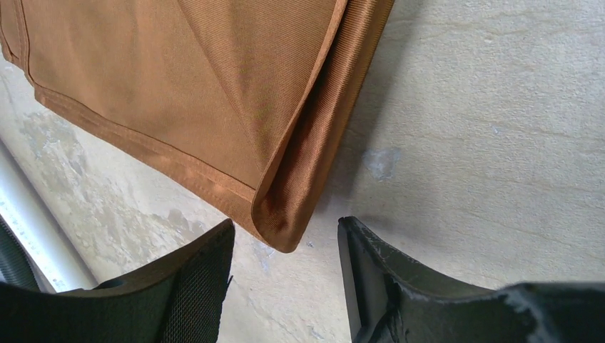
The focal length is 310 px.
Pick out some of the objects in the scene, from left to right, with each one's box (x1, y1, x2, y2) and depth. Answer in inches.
- brown folded cloth: [0, 0, 392, 252], 5.5 in
- white tube: [0, 141, 97, 292], 11.0 in

